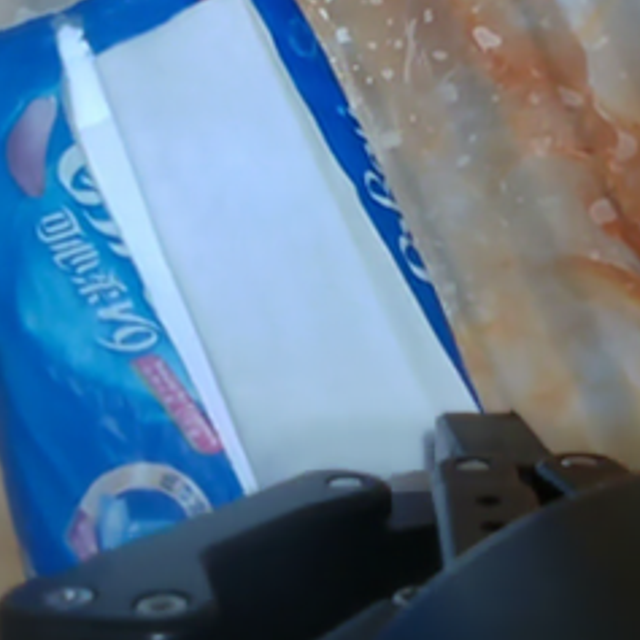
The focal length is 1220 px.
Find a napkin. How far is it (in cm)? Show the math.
Pixel: (276, 255)
Edge pixels: (184, 301), (361, 203)
Size in pixels = sqrt((361 - 184)**2 + (301 - 203)**2) = 202 px
True size ~ 4.3 cm
Distance from the camera = focal length * true size / size in pixels = 1220 * 4.3 / 202 = 26.0 cm
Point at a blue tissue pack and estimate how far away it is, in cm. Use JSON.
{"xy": [47, 320], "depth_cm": 24.8}
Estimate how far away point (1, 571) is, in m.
0.30
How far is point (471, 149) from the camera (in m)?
0.31
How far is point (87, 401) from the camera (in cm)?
24.8
